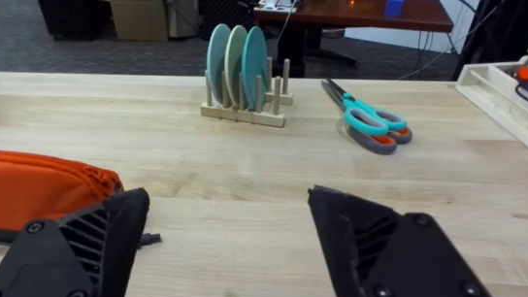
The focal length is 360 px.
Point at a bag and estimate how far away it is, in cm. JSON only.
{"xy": [4, 184], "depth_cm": 32.0}
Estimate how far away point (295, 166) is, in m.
0.45
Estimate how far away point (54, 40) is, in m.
3.26
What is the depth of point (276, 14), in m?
1.27
